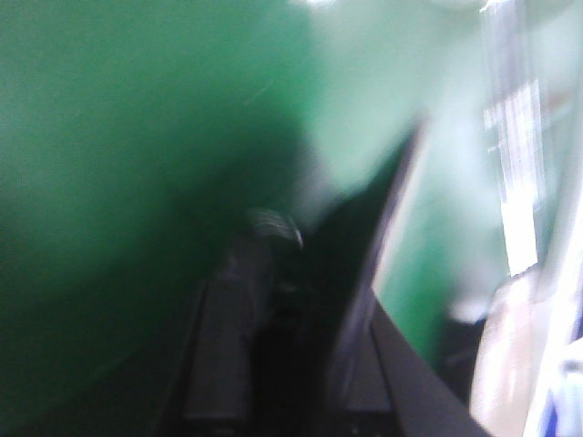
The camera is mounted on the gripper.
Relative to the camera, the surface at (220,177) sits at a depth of 7.3 in.
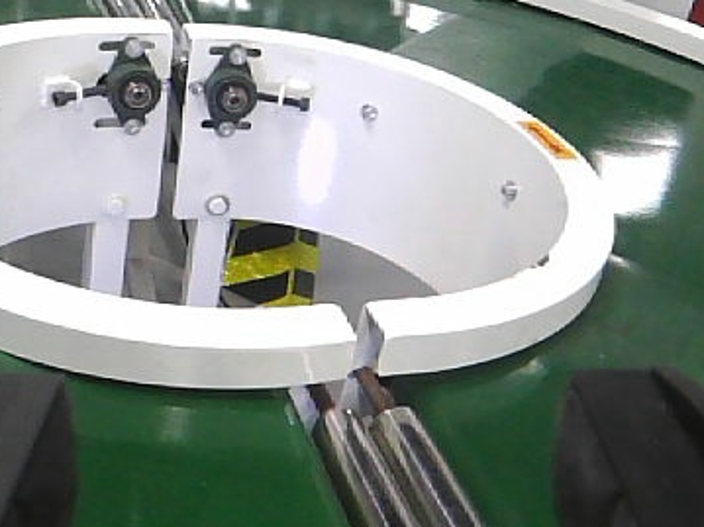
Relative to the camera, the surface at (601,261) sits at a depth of 30.2 in.
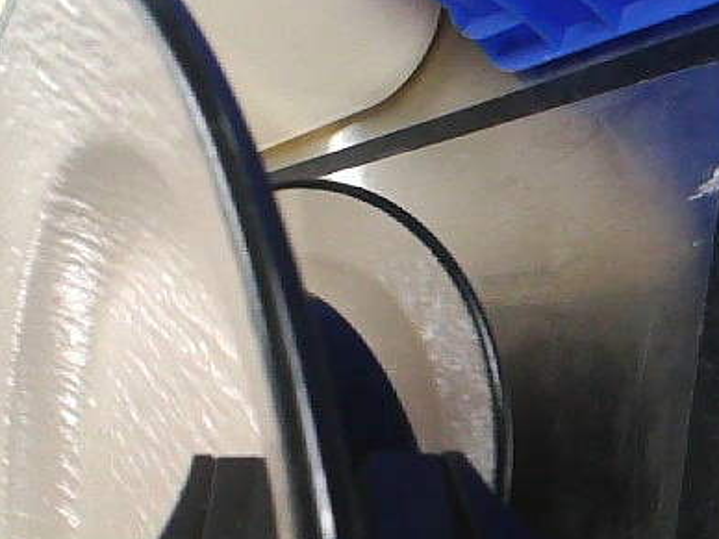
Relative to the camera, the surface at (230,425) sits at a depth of 6.4 in.
